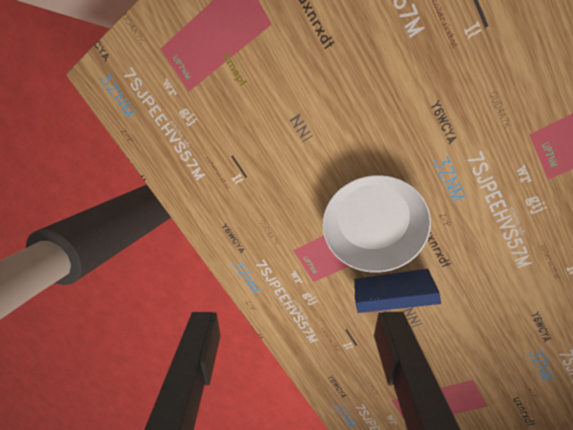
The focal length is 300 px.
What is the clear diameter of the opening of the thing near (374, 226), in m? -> 0.11 m
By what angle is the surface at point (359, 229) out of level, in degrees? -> 0°
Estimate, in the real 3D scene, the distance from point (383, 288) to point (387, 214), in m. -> 0.08 m
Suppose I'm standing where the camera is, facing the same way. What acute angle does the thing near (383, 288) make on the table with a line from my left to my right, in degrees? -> 16°
